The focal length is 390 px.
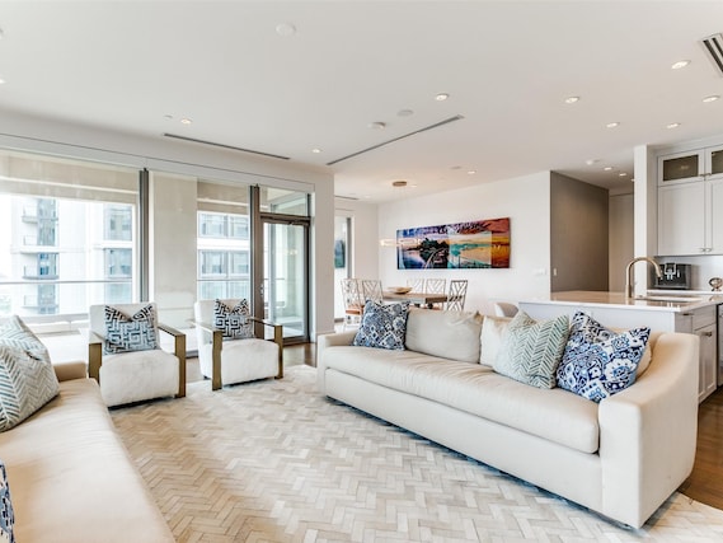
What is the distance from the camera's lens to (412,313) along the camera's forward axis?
140 inches

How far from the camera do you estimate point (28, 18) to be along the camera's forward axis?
2.43 m

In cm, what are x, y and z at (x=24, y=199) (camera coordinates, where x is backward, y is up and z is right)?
(-419, 80, -374)

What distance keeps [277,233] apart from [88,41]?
148 inches

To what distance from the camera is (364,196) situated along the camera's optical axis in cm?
881

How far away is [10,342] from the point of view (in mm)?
2134

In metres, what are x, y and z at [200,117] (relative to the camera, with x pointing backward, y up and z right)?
(-4.13, 1.65, -1.74)

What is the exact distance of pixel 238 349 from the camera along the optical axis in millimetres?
3977

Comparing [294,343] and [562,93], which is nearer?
[562,93]

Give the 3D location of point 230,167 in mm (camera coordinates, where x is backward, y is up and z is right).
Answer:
(-5535, 1493, -1885)

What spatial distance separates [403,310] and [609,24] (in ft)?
8.27

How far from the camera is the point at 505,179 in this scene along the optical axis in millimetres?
7178

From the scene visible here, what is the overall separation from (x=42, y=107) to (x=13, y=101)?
22 centimetres

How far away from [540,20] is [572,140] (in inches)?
114

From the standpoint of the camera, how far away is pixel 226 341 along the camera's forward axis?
13.7ft

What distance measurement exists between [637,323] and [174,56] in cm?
421

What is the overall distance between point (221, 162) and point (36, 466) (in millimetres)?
4668

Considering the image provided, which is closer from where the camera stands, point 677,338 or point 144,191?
point 677,338

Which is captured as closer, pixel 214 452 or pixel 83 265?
pixel 214 452

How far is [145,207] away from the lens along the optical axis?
16.2 feet

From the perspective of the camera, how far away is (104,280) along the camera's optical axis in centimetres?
471

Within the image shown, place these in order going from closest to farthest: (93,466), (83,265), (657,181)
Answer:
(93,466)
(83,265)
(657,181)

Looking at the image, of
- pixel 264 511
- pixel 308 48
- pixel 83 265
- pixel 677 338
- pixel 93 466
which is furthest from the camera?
pixel 83 265
